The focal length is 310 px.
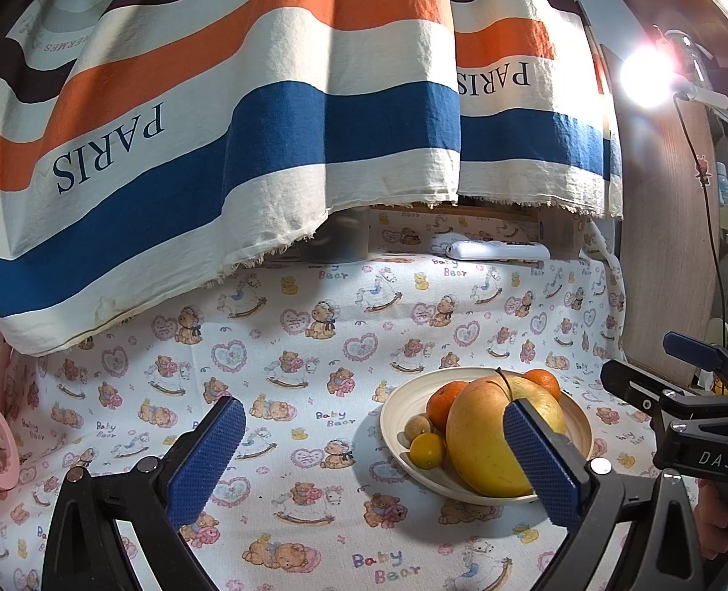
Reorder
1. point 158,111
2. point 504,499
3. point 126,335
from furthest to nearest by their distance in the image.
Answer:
point 126,335
point 158,111
point 504,499

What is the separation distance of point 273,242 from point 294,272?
0.10 meters

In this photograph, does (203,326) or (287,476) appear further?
(203,326)

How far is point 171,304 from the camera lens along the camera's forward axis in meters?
0.25

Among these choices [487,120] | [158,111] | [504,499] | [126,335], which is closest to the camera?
[504,499]

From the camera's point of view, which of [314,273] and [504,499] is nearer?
[504,499]

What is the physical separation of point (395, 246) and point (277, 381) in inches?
8.99

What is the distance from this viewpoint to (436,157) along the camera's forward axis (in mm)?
229

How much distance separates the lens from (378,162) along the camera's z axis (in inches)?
9.82

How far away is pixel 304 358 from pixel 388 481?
14.2 cm

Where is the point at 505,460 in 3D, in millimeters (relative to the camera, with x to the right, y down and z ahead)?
(85, 99, 150)

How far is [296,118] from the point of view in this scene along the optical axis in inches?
6.90

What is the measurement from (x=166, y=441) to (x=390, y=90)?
1.259ft

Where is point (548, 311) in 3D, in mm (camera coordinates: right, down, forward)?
(266, 21, 385)

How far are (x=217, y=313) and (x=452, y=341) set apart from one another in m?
0.26

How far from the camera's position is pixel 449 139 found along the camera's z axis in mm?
232

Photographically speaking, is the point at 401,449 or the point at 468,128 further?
the point at 468,128

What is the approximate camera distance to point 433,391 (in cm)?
30.6

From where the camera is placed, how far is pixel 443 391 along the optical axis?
25.1 cm

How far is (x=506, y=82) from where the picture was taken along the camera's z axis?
0.897ft

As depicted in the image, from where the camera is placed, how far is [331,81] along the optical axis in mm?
219

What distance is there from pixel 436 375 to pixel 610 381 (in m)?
0.21

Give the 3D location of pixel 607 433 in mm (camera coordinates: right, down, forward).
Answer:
(242, 134, 208)
